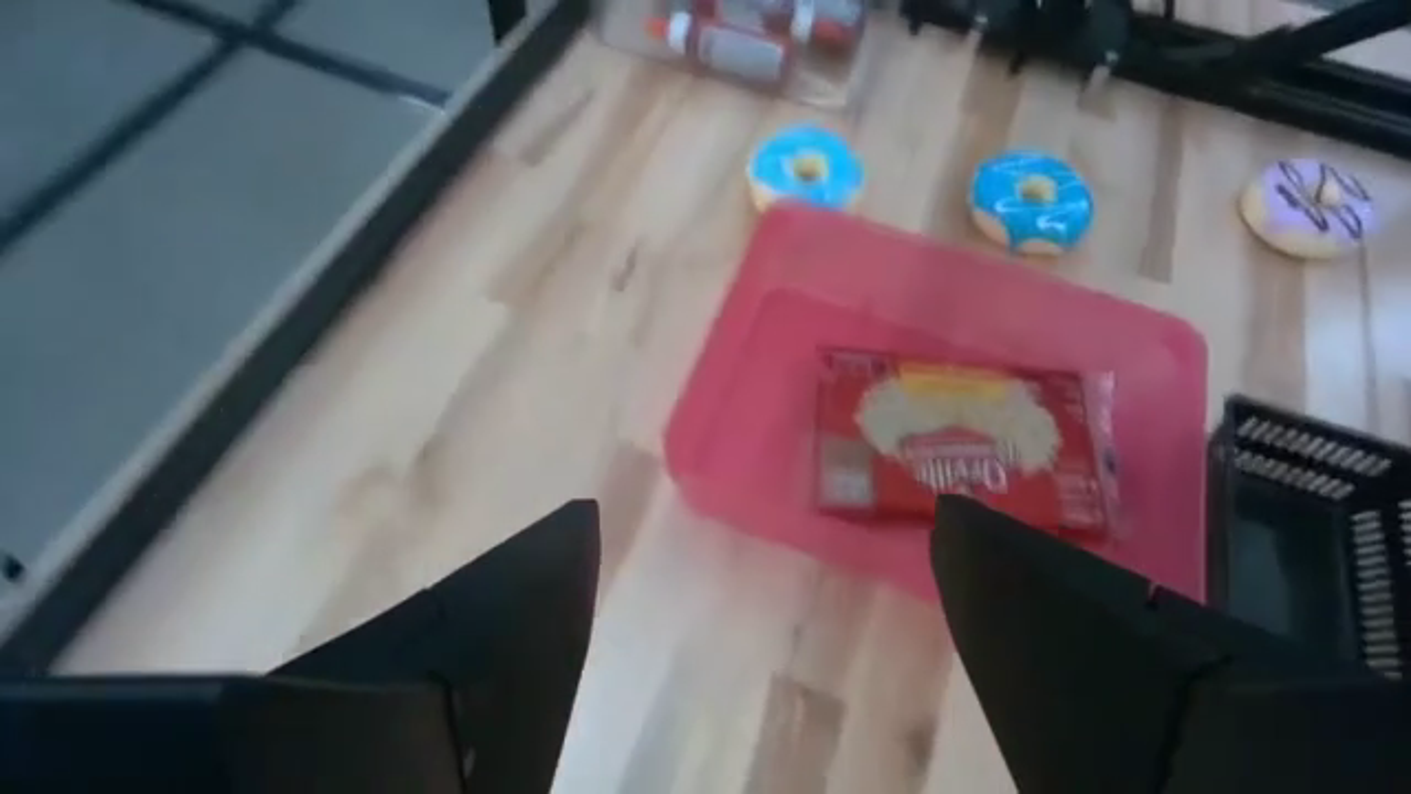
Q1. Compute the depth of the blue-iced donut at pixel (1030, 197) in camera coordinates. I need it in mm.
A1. ~486mm

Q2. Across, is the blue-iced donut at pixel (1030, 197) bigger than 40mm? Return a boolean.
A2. true

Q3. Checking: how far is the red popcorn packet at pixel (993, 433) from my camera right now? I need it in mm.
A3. ~405mm

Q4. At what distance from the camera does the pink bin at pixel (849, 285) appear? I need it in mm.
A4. ~453mm

